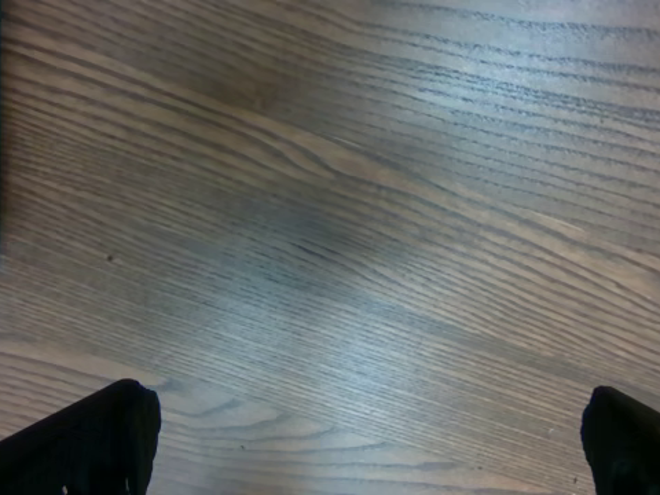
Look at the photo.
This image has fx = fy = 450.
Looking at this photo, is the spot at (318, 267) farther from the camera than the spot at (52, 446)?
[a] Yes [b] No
[a]
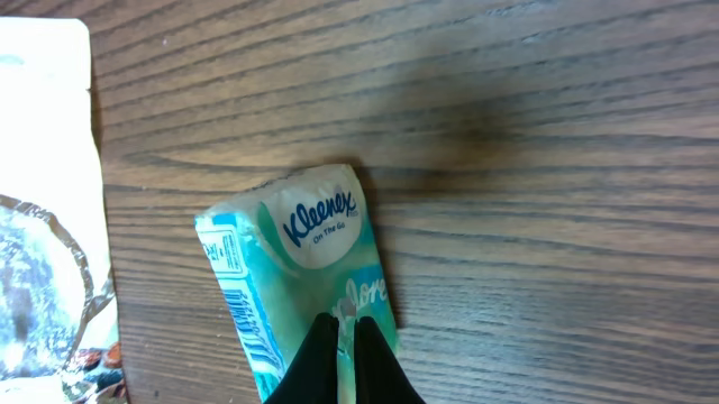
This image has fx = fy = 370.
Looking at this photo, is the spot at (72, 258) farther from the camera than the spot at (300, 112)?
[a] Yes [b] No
[a]
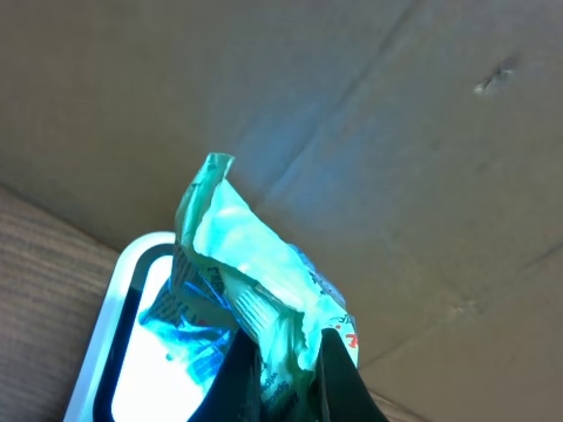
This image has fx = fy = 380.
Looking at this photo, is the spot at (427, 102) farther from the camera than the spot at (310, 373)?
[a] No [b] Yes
[b]
